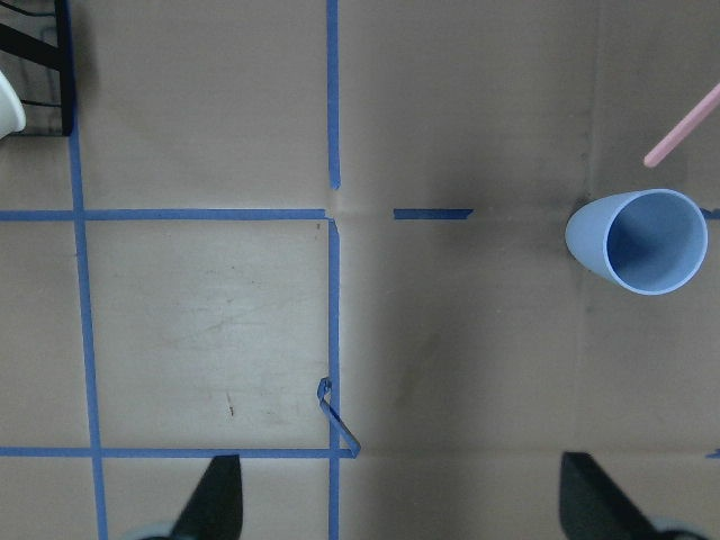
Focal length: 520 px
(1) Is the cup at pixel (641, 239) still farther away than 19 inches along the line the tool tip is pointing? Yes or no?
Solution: No
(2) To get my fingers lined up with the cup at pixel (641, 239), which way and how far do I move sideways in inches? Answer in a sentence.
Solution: The lateral move that lines the hand up with the cup at pixel (641, 239) is 9.1 inches right.
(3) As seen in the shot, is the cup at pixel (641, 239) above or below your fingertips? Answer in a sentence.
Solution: The cup at pixel (641, 239) appears above the fingertips in the shot.
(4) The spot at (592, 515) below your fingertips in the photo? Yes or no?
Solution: Yes.
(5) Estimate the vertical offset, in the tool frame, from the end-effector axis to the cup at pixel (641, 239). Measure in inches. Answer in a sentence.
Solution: The gripper's vertical error to the cup at pixel (641, 239), expressed in its own frame, is 2.2 inches up.
